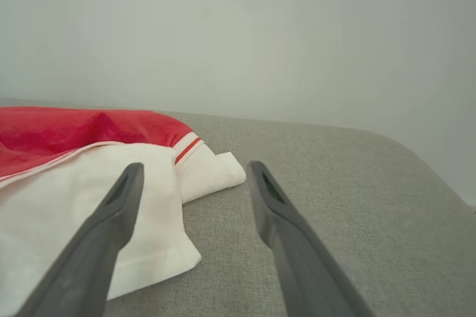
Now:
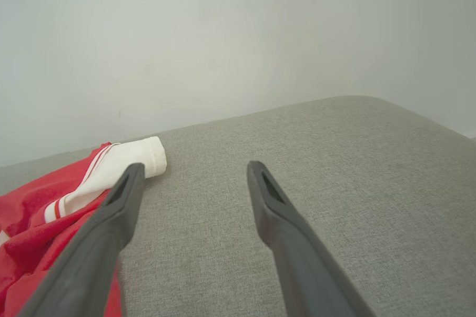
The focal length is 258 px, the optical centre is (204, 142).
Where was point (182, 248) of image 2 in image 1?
[131, 308]
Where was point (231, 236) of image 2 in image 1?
[199, 312]
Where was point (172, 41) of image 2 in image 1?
[200, 6]
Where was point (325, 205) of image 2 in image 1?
hidden
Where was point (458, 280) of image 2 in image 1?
out of view
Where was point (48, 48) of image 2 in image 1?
out of view
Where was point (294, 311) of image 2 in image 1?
on the gripper
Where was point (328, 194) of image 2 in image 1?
hidden
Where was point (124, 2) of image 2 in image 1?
out of view
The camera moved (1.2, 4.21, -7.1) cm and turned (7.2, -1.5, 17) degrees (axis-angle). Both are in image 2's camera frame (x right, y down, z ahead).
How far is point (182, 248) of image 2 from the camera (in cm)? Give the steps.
Same point in image 1: (131, 308)
Lens distortion: small
Without the rotation = (131, 308) rotated by (-7.2, 1.5, -17) degrees = (193, 372)
Parallax in y = 372 - 248 = 124 px
Pixels from centre = 372 - 142 = 230 px
Depth = (focal length * move down - pixels from centre * move ahead) / parallax = (258 * 4.21 - 230 * (-7.1)) / 124 = (1086.18 - (-1633)) / 124 = 2719.18 / 124 = 21.9 cm
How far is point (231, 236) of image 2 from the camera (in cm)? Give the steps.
Same point in image 1: (199, 312)
Lens distortion: small
Without the rotation = (199, 312) rotated by (-7.2, 1.5, -17) degrees = (266, 355)
Parallax in y = 355 - 236 = 119 px
Pixels from centre = 355 - 142 = 213 px
Depth = (focal length * move down - pixels from centre * move ahead) / parallax = (258 * 4.21 - 213 * (-7.1)) / 119 = (1086.18 - (-1512.3)) / 119 = 2598.48 / 119 = 21.8 cm
